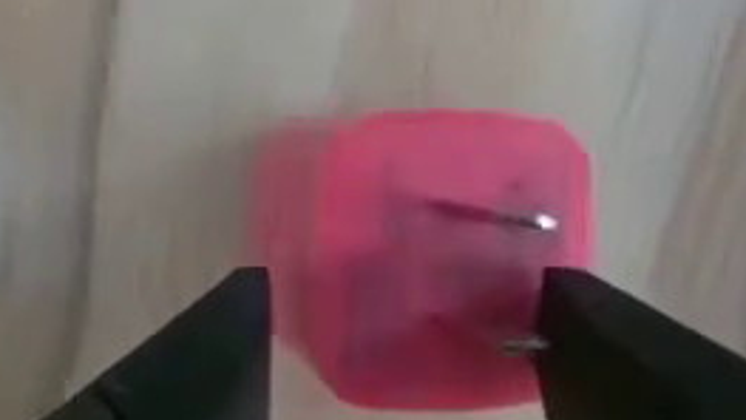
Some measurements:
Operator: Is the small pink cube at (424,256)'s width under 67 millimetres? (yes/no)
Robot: yes
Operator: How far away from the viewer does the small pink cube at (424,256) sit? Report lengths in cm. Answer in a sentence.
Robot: The small pink cube at (424,256) has a depth from the camera of 10.3 centimetres.
